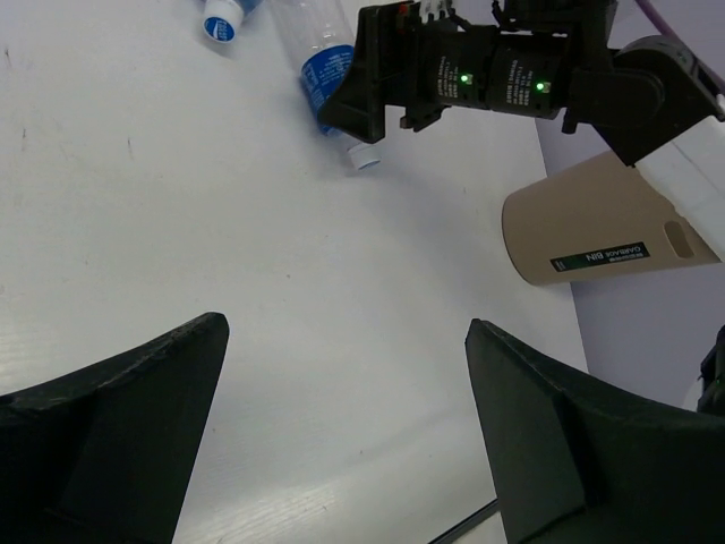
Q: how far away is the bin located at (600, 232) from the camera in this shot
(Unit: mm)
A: 572 mm
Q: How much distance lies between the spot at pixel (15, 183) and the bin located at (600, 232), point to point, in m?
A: 0.604 m
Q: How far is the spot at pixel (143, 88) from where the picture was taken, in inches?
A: 13.7 in
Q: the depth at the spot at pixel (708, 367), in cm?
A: 38.6 cm
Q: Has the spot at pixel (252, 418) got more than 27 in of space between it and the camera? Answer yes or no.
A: no
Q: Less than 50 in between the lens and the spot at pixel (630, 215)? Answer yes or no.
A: yes
